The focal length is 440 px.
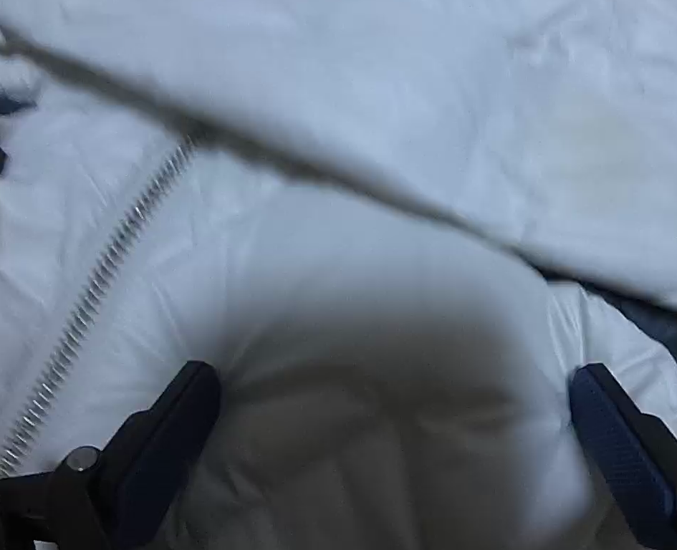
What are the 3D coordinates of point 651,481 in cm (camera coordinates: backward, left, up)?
(-5.8, -5.4, -3.9)

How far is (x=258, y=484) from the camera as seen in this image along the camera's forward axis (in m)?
0.096

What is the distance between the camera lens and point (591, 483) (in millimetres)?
86

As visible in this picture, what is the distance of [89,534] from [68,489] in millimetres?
13

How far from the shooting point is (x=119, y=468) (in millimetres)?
67

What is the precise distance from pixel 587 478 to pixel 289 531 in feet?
0.240

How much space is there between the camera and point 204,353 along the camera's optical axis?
0.111 m

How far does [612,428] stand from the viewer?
0.251 ft

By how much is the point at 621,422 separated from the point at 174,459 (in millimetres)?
93

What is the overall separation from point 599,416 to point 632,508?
2.5 cm

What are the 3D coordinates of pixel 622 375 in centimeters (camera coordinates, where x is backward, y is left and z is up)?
(-10.2, -7.8, -3.0)

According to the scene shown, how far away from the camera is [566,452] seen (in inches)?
3.60

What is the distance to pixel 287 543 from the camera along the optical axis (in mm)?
89

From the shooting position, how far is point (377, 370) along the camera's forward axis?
105 millimetres

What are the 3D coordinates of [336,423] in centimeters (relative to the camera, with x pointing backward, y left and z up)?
(-10.2, 0.1, -3.6)

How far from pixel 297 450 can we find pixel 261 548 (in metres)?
0.027

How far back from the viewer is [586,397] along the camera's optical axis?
0.090 meters
